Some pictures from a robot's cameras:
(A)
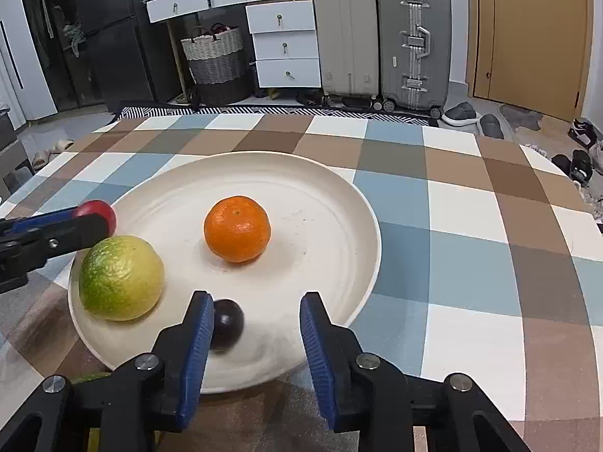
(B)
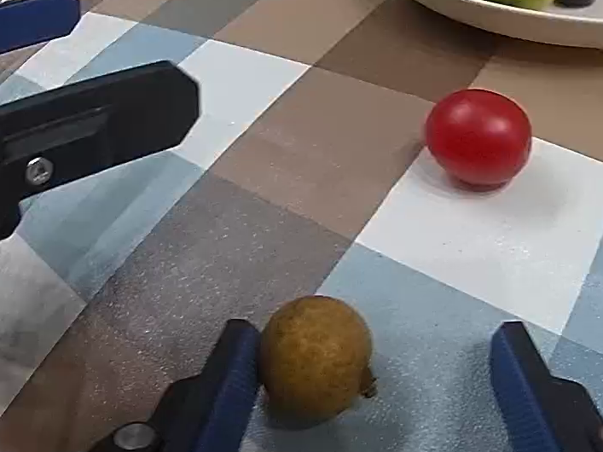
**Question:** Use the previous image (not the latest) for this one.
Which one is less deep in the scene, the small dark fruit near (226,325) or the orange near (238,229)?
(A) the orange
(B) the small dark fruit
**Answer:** (B) the small dark fruit

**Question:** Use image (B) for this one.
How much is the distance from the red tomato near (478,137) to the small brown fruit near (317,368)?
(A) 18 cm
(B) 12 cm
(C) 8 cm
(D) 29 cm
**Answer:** (C) 8 cm

